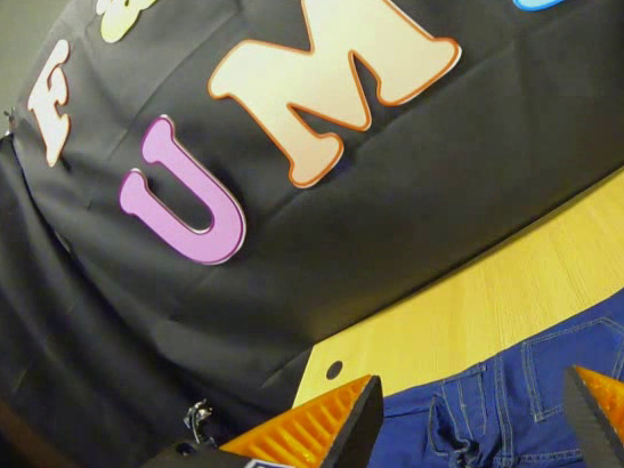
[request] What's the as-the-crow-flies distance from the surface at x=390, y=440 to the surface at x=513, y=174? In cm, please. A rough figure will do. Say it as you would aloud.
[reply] Fifty centimetres.
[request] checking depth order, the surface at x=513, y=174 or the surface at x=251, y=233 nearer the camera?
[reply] The surface at x=513, y=174.
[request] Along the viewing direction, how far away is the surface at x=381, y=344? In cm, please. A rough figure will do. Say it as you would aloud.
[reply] Sixty-five centimetres.
